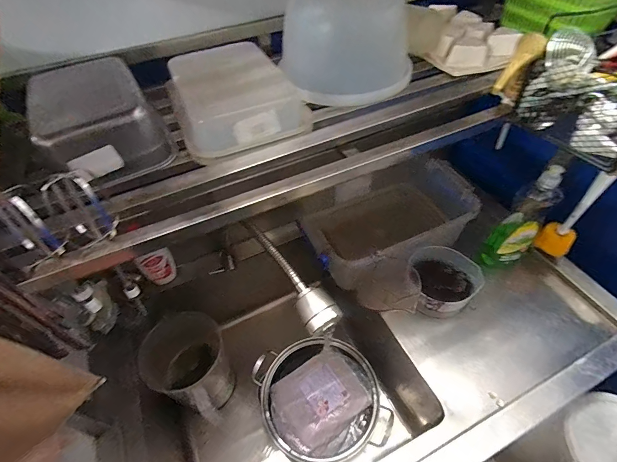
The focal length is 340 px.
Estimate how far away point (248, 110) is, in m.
0.449
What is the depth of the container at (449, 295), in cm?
73.1
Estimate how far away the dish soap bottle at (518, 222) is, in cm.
70.5
